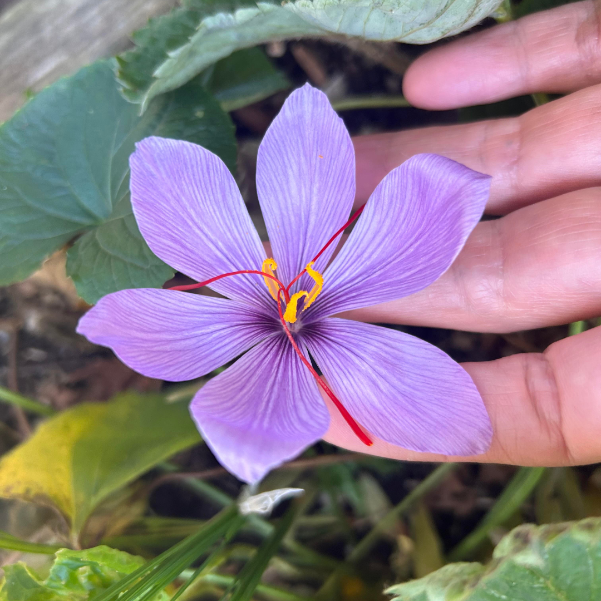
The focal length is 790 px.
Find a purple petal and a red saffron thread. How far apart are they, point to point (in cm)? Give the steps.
Purple petal: at (305, 180), depth: about 11.4 cm
Red saffron thread: at (286, 329), depth: about 11.4 cm
Difference in the image plane: about 2.2 cm
Depth difference = 11.4 - 11.4 = 0.0 cm
Total distance = sqrt(difference in the image plane^2 + depth difference^2) = sqrt(2.2^2 + 0.0^2) = 2.2 cm
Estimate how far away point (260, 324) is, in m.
0.118
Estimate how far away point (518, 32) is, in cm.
13.0
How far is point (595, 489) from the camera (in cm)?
13.7
